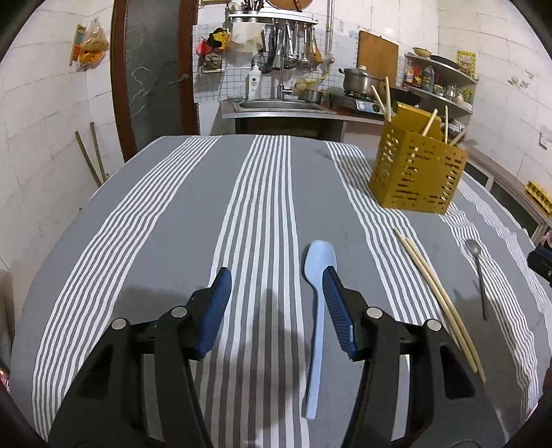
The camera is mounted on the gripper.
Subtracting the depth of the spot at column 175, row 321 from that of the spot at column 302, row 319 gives 0.098 m.
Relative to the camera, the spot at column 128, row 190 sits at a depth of 0.295 m.
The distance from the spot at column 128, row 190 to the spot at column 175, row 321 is 0.321 m.
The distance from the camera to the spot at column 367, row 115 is 1.059 m.
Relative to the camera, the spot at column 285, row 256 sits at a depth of 0.220 m.
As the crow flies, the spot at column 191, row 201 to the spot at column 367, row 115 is 1.173 m.
